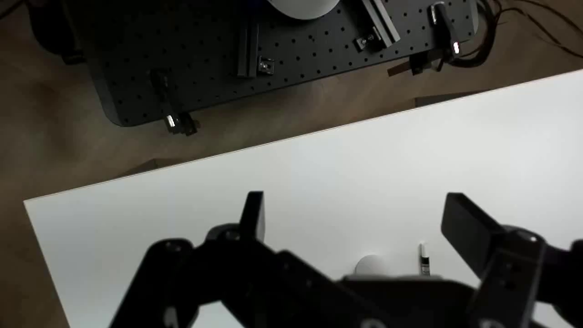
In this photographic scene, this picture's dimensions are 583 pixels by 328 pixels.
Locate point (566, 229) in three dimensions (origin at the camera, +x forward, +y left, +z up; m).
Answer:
(0.785, -0.641, -0.150)

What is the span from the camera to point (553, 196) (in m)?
0.77

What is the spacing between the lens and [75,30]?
1.726 ft

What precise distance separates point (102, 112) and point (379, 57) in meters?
1.11

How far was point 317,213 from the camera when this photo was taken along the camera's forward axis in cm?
67.7

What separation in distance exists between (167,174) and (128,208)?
0.09 m

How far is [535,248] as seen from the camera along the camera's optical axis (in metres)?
0.11

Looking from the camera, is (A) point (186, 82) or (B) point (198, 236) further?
(B) point (198, 236)

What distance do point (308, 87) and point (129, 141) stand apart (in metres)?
0.75

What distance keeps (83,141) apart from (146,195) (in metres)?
0.86

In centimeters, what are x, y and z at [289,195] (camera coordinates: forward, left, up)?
(66.4, 0.8, -5.9)

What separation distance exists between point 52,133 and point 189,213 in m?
0.96

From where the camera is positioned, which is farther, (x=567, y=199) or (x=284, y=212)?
(x=567, y=199)

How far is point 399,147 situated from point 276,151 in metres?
0.26

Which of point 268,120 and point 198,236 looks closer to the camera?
point 198,236

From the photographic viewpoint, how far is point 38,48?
3.972 ft

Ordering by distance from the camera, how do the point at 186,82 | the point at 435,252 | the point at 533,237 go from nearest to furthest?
the point at 533,237 → the point at 186,82 → the point at 435,252

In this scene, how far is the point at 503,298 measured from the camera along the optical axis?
79mm

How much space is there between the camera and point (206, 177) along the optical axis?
63.4cm

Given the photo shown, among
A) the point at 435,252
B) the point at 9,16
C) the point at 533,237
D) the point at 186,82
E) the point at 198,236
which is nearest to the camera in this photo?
the point at 533,237

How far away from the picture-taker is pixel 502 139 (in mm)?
728

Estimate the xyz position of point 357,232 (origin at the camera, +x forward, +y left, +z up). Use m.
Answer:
(0.696, -0.133, -0.139)

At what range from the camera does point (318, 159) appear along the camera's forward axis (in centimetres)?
66.5
